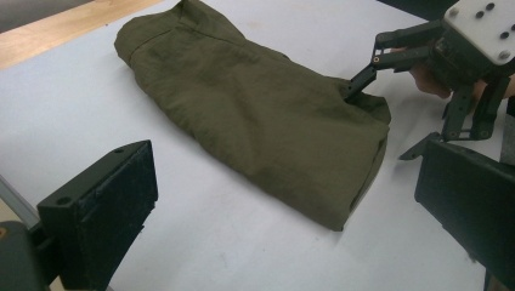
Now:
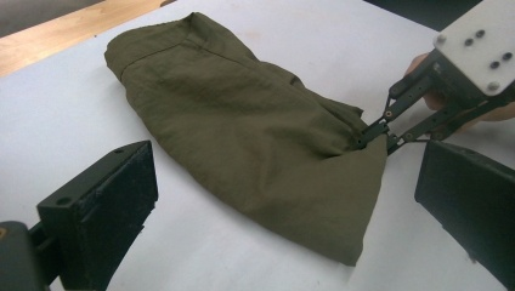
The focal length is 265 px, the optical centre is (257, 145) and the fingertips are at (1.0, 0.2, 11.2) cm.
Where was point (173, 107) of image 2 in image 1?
[177, 84]
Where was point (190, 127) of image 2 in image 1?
[194, 100]
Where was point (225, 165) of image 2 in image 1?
[228, 132]
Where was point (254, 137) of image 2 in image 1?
[252, 107]
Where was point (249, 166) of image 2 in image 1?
[249, 132]
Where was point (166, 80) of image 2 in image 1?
[168, 62]
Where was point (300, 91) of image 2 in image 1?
[287, 64]
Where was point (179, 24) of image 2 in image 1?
[173, 10]
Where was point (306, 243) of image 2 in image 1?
[300, 206]
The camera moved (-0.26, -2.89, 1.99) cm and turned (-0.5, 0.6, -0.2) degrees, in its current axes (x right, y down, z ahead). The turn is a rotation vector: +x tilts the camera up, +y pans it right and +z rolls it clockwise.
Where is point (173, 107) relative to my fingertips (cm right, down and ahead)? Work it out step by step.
Same point in image 1: (177, 84)
Lens distortion: small
Corrected for the turn = (177, 84) rotated by (0.5, -0.6, 0.2) degrees = (174, 81)
Disparity in y = 81 - 107 = -26 px
Pixels from centre = 81 - 145 = -64 px
Depth = (focal length · move down - pixels from centre · move ahead) / disparity = (265 · (-2.89) - (-64) · 1.99) / (-26) = (-765.85 - (-127.36)) / (-26) = -638.49 / (-26) = 24.6 cm
Right of the camera = (x - centre x) · depth / focal length = (173 - 257) · 24.6 / 265 = -7.8 cm
Down from the camera = (y - centre y) · depth / focal length = (107 - 145) · 24.6 / 265 = -3.5 cm
From the fingertips = (right, down, depth) - fingertips = (-7.8, -3.5, 24.6) - (1.0, 0.2, 11.2) = (-8.8, -3.7, 13.4) cm
Between the fingers? no
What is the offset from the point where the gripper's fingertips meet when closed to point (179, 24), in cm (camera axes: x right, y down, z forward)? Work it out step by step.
Same point in image 1: (173, 10)
Lens distortion: small
Corrected for the turn = (173, 10) rotated by (0.5, -0.6, 0.2) degrees = (170, 6)
Disparity in y = 6 - 24 = -18 px
Pixels from centre = 6 - 145 = -139 px
Depth = (focal length · move down - pixels from centre · move ahead) / disparity = (265 · (-2.89) - (-139) · 1.99) / (-18) = (-765.85 - (-276.61)) / (-18) = -489.24 / (-18) = 27.2 cm
Right of the camera ≈ -8.1 cm
Down from the camera ≈ -12.6 cm
From the fingertips = (right, down, depth) - fingertips = (-8.1, -12.6, 27.2) - (1.0, 0.2, 11.2) = (-9.1, -12.8, 16.0) cm
Between the fingers? no
